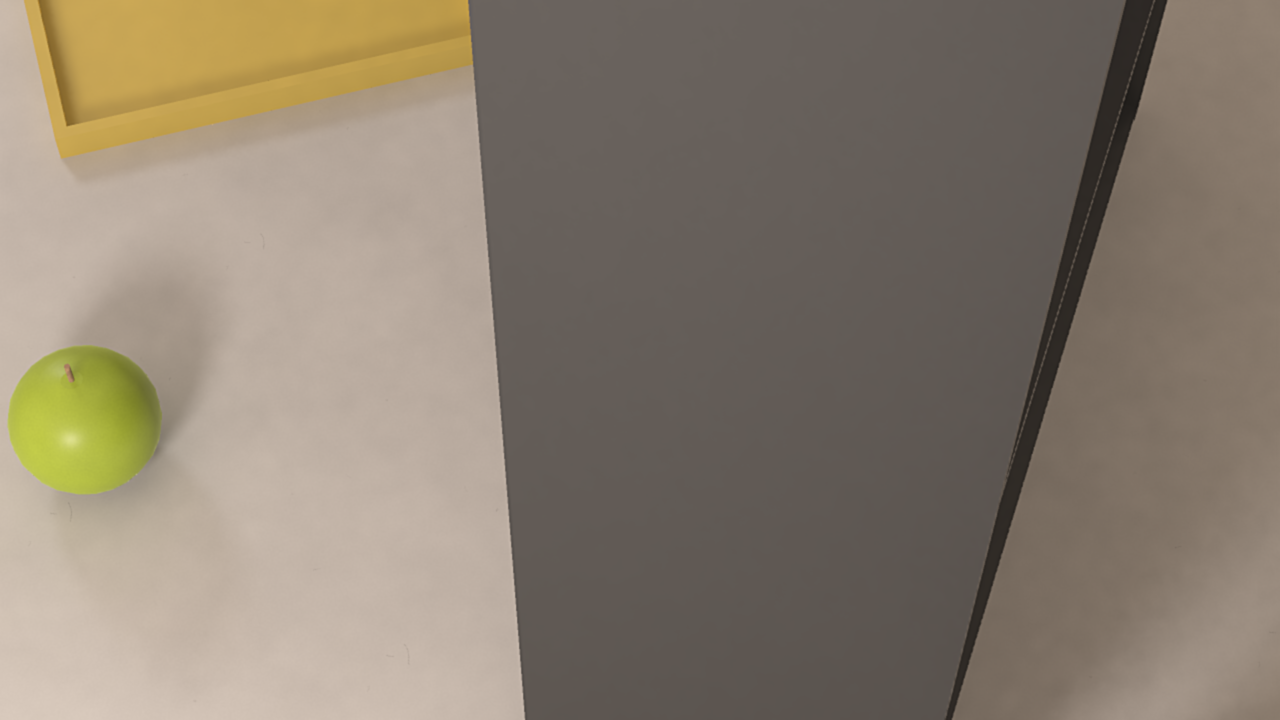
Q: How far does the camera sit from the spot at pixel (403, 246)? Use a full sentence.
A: From the viewpoint of this photo, the spot at pixel (403, 246) is 108.3 centimeters away.
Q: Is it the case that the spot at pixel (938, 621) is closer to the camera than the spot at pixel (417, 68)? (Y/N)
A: Y.
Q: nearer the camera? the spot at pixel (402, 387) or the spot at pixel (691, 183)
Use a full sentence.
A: For the spot at pixel (402, 387) versus the spot at pixel (691, 183), closer to the camera is the spot at pixel (691, 183).
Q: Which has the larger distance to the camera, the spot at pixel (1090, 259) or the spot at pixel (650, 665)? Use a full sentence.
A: When the spot at pixel (1090, 259) and the spot at pixel (650, 665) are compared by camera distance, the farther is the spot at pixel (1090, 259).
